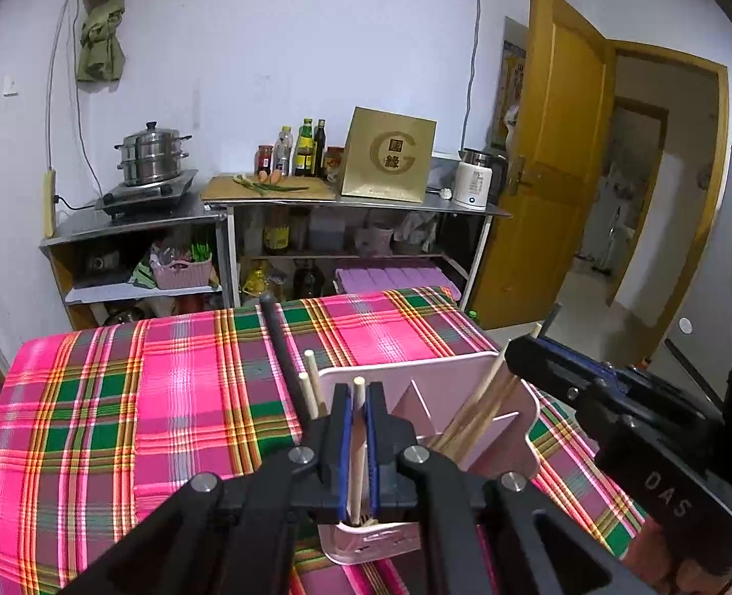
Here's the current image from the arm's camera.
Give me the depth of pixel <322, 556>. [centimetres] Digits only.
18.8
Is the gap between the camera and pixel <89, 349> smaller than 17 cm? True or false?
False
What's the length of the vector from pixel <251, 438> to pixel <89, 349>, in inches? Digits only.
11.4
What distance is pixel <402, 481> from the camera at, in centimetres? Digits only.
6.9
